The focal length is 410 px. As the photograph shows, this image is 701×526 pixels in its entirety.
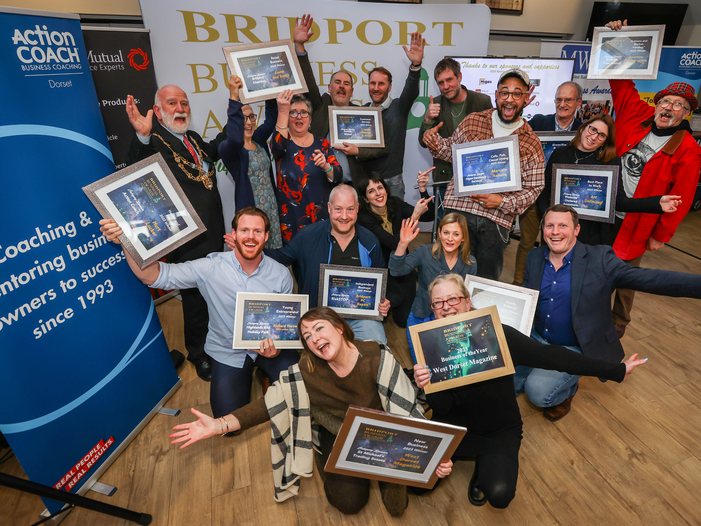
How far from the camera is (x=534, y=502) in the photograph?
7.35 ft

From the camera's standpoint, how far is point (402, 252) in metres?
2.93

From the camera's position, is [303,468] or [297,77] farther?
[297,77]

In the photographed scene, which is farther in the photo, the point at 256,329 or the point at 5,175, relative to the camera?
the point at 256,329

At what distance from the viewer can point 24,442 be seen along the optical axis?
2.00 metres

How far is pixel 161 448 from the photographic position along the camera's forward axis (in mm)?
2669

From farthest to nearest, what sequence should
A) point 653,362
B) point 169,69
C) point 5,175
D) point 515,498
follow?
point 169,69 > point 653,362 > point 515,498 > point 5,175

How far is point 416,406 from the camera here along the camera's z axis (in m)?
2.05

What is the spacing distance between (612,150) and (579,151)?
0.23 metres

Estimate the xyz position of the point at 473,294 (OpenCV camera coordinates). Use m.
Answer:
(0.82, 0.21, 2.67)

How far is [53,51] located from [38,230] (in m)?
0.87

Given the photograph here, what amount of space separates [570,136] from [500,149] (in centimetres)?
152

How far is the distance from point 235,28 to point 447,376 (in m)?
3.83

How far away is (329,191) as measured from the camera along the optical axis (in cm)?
367

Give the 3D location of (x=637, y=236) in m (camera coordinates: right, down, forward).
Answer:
(2.40, -0.22, 3.34)

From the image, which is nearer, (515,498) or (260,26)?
(515,498)

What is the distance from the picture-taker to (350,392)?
204 cm

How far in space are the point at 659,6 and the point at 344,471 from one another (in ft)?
26.2

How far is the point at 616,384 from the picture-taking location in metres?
3.02

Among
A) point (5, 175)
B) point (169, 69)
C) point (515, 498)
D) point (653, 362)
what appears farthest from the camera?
point (169, 69)

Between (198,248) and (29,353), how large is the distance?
1343 millimetres

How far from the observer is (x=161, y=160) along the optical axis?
7.82 feet

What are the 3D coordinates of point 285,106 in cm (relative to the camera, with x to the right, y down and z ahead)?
(-51, -125, 329)
